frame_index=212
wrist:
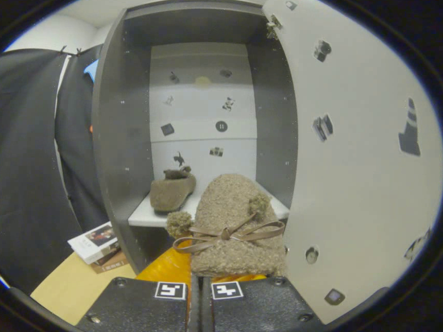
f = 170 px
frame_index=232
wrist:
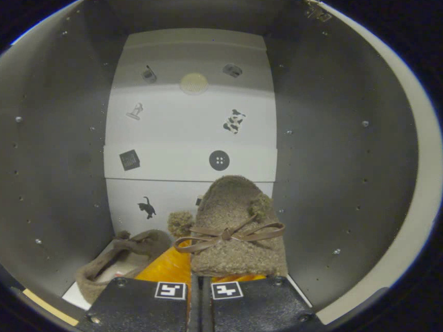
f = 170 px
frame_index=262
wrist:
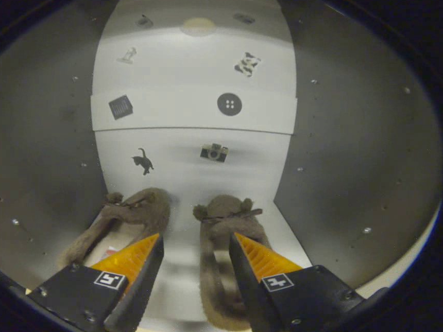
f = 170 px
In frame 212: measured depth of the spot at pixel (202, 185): 54.1 centimetres
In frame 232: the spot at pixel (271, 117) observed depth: 31.8 centimetres
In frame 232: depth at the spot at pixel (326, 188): 18.2 centimetres
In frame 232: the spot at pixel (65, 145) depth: 15.2 centimetres
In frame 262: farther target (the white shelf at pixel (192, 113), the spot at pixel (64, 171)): the white shelf at pixel (192, 113)
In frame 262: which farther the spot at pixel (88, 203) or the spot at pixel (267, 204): the spot at pixel (267, 204)
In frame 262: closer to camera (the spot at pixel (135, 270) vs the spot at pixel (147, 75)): the spot at pixel (135, 270)
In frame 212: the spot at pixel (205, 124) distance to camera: 51.2 centimetres
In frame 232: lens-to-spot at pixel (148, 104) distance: 27.6 centimetres
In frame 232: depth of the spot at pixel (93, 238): 20.0 centimetres
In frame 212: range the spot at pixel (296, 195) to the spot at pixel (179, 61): 59.1 centimetres
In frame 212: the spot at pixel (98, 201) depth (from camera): 68.8 centimetres
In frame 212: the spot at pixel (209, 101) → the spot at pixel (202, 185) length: 31.6 centimetres
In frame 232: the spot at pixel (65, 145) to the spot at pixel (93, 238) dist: 19.1 centimetres
